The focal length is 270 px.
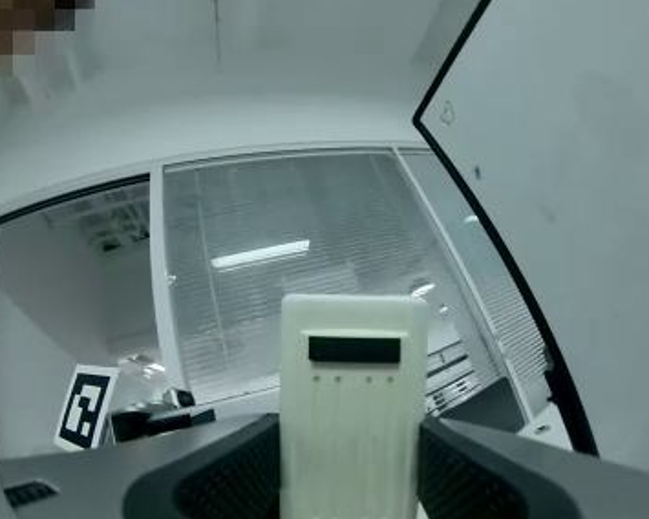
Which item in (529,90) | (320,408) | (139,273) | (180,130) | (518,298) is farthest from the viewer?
(139,273)

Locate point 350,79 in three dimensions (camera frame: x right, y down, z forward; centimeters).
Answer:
(16.9, -137.7, 193.3)

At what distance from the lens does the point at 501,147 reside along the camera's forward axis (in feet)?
1.29

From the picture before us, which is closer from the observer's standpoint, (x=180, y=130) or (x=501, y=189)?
(x=501, y=189)

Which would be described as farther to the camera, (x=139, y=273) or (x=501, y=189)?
(x=139, y=273)

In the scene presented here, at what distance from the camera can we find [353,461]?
0.08 meters

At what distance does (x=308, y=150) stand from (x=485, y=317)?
121.8 cm

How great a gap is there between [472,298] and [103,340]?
3.31 meters

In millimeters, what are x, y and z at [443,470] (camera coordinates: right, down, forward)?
(34, 63, 64)

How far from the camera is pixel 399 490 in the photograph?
75 millimetres

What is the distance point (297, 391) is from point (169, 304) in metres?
0.97

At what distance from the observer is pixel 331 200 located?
4.302 feet

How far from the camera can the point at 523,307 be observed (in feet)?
3.90

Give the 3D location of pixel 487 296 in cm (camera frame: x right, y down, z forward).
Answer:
(77.5, 17.1, 117.8)

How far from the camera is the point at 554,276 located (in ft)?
1.11

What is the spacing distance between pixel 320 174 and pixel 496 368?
4.070 feet

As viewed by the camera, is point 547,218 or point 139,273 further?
point 139,273

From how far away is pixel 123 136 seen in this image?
1.28 meters

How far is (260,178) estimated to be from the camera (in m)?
1.30

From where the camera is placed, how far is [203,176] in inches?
48.80

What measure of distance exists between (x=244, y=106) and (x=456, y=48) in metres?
1.42

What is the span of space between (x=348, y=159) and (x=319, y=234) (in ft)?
1.76

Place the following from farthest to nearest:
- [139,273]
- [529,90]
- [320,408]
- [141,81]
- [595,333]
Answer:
1. [139,273]
2. [141,81]
3. [529,90]
4. [595,333]
5. [320,408]
